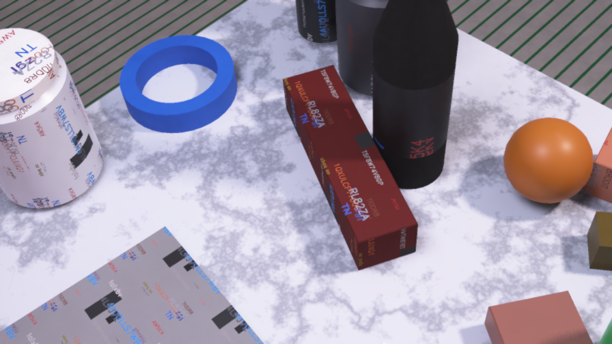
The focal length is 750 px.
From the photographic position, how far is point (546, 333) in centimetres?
50.2

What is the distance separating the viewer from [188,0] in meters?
2.32

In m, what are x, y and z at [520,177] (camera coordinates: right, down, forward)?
(0.163, 0.004, 0.569)

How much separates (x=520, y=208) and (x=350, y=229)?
0.479ft

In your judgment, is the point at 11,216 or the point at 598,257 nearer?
the point at 598,257

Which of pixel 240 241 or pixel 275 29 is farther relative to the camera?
pixel 275 29

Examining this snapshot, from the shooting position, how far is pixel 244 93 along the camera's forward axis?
0.70 meters

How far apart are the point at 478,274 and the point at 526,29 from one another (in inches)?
67.47

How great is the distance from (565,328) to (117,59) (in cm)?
185.9

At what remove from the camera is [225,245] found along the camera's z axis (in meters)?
0.60

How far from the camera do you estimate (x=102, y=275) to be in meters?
0.57

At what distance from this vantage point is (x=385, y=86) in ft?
1.77

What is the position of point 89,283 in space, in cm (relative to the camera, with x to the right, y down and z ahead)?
(-16.4, 8.4, 56.8)

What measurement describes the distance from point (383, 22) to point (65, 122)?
255 mm

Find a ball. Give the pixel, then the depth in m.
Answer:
(548, 160), 0.554 m

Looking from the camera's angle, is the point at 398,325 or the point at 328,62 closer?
the point at 398,325

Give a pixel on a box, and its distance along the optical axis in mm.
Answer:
(350,168), 586 mm

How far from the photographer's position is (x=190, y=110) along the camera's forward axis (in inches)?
25.94

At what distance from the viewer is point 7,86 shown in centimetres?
54.0
